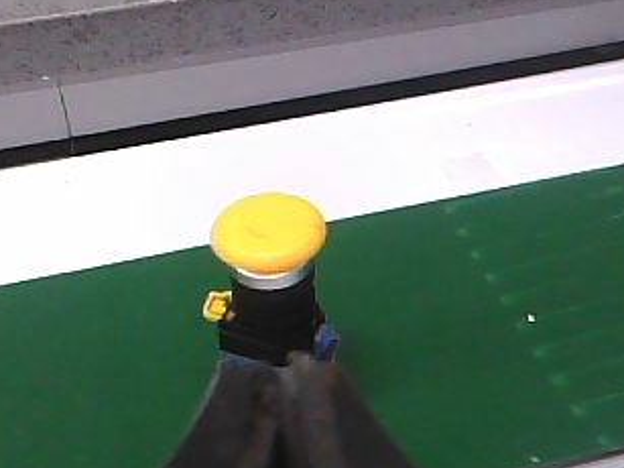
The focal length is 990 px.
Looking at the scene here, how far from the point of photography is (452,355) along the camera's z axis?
1.231 ft

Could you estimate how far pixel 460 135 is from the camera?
24.31 inches

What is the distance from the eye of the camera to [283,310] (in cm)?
33.9

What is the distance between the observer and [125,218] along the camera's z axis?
22.16 inches

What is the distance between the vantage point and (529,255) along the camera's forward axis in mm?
418

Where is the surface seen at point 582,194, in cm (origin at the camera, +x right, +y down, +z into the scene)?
(12.1, -1.8, 45.0)

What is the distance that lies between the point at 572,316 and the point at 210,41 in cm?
29.5

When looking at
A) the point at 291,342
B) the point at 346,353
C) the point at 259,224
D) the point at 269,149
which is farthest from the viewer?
the point at 269,149

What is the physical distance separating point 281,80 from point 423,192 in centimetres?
12.4

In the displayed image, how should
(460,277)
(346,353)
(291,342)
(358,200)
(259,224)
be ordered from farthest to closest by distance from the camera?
(358,200) → (460,277) → (346,353) → (291,342) → (259,224)

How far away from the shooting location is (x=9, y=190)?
1.929ft

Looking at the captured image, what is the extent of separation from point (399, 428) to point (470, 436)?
0.079 ft

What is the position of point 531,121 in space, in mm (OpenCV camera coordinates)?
(137, -71, 627)

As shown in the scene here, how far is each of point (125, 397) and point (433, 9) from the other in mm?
347

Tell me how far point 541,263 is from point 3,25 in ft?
1.063

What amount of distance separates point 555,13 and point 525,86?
51 millimetres

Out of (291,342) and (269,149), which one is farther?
(269,149)

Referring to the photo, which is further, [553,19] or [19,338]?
[553,19]

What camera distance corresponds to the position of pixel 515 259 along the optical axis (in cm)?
41.6

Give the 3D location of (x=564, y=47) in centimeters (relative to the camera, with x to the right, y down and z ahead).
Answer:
(16.8, -12.4, 66.9)

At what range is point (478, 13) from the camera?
63.7 centimetres

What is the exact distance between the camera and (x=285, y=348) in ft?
1.150

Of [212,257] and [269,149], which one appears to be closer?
[212,257]
